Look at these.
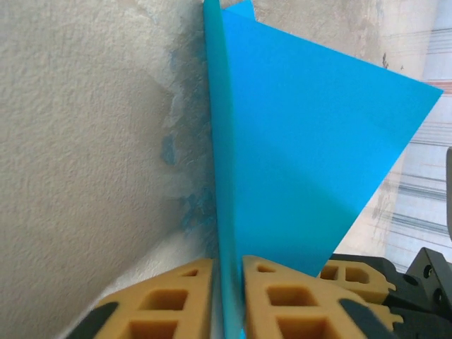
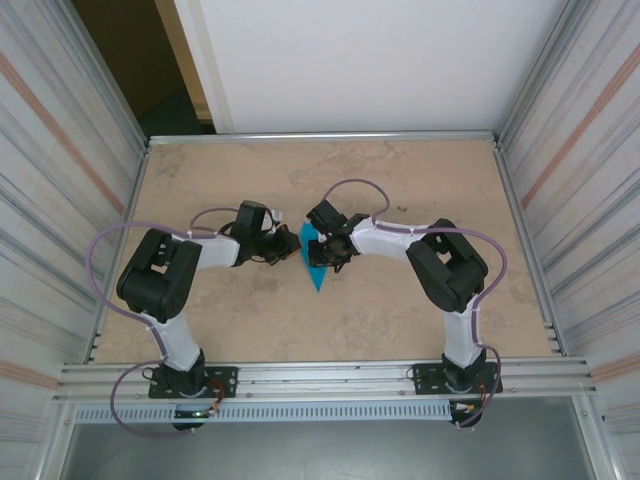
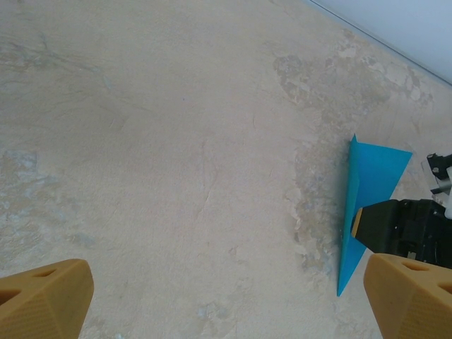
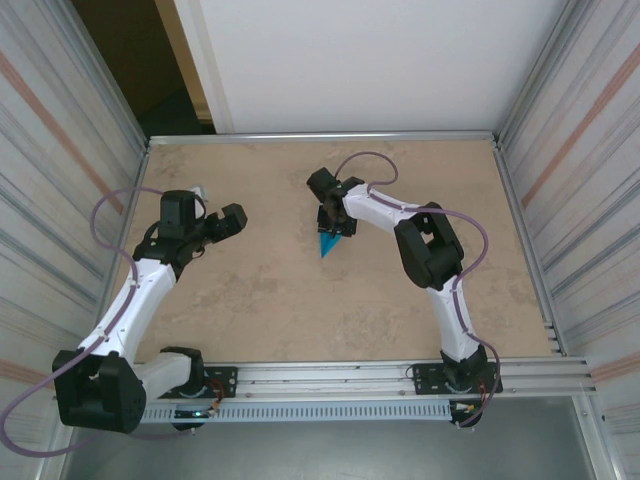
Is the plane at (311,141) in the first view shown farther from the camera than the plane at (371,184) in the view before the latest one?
no
